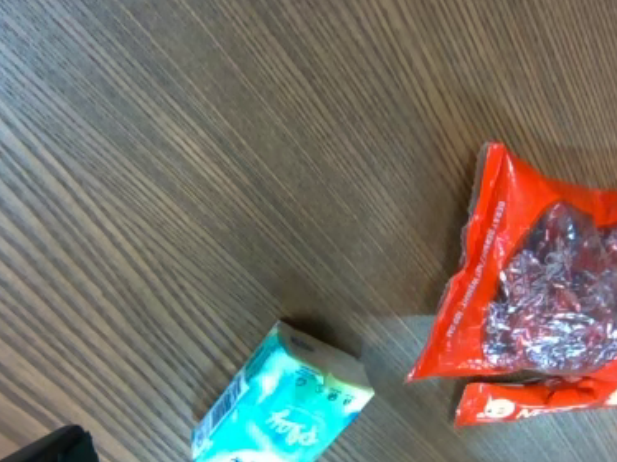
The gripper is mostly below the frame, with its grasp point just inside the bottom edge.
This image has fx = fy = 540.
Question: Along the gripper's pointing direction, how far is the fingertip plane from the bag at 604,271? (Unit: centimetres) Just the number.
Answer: 13.2

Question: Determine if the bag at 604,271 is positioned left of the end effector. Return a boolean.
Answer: false

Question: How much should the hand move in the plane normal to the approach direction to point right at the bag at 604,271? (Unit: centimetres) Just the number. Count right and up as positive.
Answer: 10.3, -3.1

